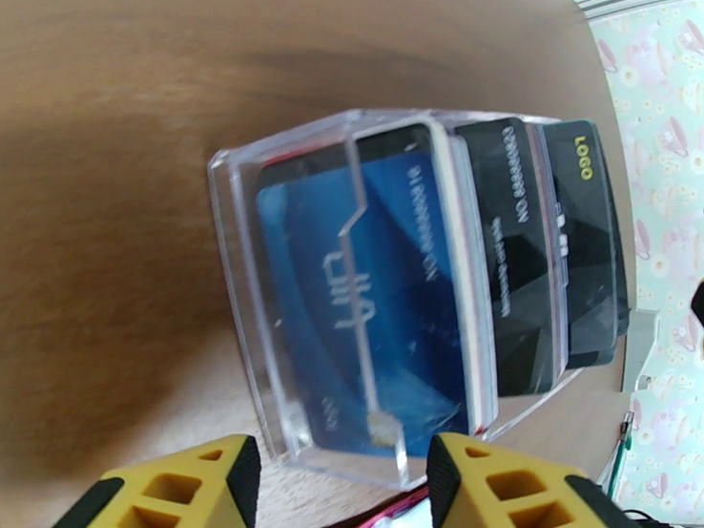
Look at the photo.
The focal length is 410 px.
Rotating the image by a half turn, which half holds the black VIP card at (596,290), right or left?
=> left
Suppose the planner mirrors the frame horizontally. Which side, left or right, holds the black VIP card at (596,290)?
=> left
